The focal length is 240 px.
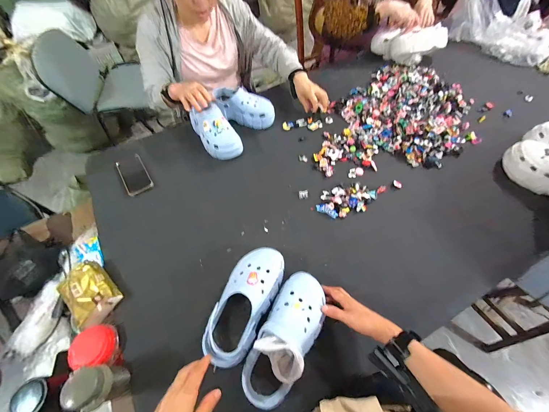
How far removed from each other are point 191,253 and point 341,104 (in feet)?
2.487

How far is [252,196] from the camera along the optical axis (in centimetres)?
88.1

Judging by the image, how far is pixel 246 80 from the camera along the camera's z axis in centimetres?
110.4

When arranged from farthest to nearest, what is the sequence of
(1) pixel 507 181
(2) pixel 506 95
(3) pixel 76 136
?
(3) pixel 76 136
(2) pixel 506 95
(1) pixel 507 181

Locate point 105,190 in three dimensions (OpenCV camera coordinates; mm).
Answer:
(-514, -48, 720)

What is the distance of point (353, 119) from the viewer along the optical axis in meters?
0.861

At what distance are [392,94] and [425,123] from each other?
7.35 inches

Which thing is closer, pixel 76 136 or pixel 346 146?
pixel 346 146

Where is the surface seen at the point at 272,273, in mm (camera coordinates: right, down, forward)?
(-5, 153, 540)

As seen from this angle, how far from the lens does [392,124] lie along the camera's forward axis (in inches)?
32.73

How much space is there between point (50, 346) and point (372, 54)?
5.145 feet

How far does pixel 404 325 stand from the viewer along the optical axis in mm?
683

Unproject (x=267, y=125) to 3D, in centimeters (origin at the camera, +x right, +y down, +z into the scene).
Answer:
(-2.3, -28.9, 85.0)

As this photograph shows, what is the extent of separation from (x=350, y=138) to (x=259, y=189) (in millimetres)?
365

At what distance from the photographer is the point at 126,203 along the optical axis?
70.6cm

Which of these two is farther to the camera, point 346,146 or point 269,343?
point 346,146

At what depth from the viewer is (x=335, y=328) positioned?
0.557m

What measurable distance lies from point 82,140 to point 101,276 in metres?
1.450

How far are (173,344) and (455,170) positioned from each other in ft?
3.326

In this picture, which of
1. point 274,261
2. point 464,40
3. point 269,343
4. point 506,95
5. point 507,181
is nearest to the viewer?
point 269,343

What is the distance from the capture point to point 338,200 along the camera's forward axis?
0.692 m

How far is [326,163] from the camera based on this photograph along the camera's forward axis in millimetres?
771

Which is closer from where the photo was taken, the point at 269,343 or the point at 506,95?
the point at 269,343
